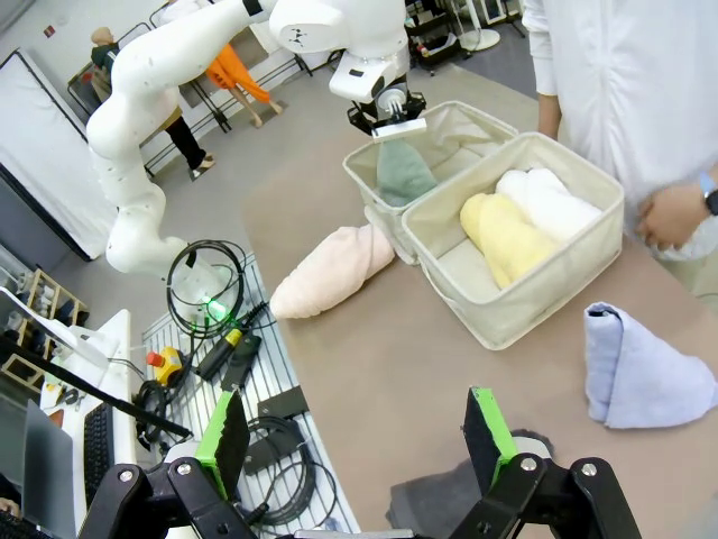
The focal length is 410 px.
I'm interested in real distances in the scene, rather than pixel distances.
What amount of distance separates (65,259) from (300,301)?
524.6cm

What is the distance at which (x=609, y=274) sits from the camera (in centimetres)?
54.7

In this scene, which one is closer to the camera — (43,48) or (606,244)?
(606,244)

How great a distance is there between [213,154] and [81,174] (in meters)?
1.438

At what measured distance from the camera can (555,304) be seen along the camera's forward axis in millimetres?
543

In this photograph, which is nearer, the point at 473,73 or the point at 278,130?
the point at 473,73

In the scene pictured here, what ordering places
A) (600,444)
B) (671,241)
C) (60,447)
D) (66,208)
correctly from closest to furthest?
(600,444) → (671,241) → (60,447) → (66,208)

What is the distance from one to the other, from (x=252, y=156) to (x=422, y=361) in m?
3.132

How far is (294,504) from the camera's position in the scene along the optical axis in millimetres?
694

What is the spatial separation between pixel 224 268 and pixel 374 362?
632 mm

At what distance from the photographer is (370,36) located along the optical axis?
450mm

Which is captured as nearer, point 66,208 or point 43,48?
point 43,48

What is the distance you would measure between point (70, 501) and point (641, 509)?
1.282 m

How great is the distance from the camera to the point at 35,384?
2437 mm

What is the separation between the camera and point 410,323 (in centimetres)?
65.9

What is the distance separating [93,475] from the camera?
2.715 ft

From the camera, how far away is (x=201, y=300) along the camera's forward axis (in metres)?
1.017

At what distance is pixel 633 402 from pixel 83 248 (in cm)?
492.8

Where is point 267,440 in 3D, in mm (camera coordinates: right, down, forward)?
(-191, 339, 793)

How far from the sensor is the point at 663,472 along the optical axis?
14.44 inches

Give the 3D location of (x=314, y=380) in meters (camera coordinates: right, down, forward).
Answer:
(-0.075, 0.172, 0.675)

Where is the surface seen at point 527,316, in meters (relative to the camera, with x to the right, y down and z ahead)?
(0.231, 0.051, 0.522)

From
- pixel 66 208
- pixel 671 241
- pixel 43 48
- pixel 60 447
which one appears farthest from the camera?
pixel 66 208
